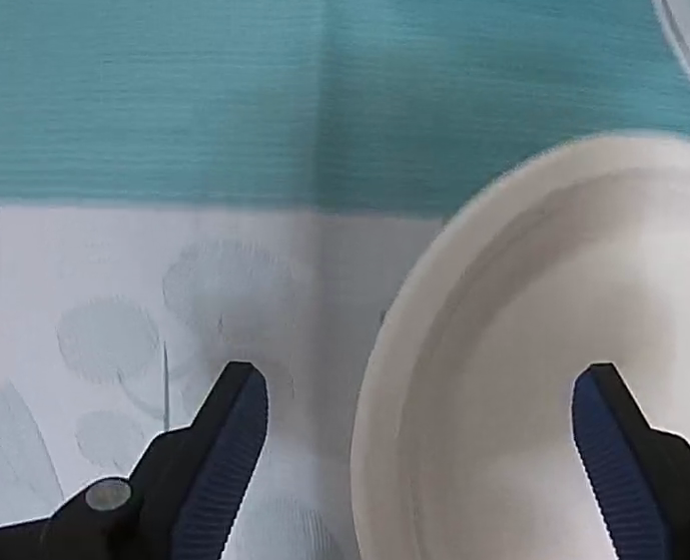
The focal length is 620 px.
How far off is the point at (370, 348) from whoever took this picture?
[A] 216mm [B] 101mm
A
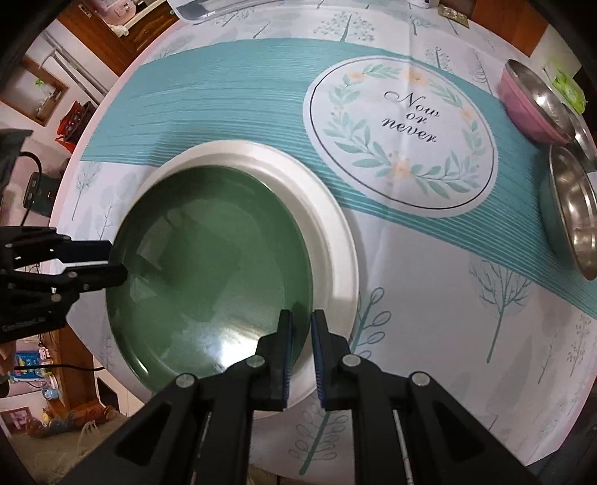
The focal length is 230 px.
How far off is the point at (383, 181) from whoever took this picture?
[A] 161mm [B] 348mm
A
